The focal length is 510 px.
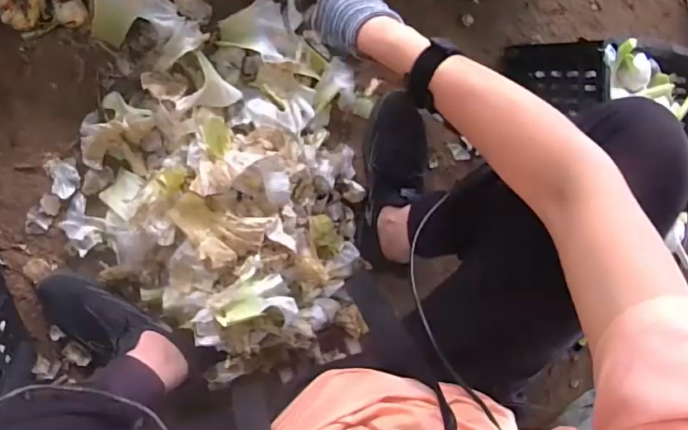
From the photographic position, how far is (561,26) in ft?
2.773

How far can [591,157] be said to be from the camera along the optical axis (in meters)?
0.325

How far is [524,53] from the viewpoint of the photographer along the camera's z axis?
0.781 m

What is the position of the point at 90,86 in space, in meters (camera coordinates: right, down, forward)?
(-0.321, -0.163, 0.576)

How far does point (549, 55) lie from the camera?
0.714m

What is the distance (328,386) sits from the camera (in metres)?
0.454

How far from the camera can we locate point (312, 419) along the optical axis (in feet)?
1.409

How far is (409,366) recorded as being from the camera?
473 millimetres

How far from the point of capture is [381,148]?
677 mm

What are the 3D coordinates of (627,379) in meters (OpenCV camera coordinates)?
(0.147, 0.085, 0.218)

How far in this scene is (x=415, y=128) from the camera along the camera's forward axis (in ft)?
2.269
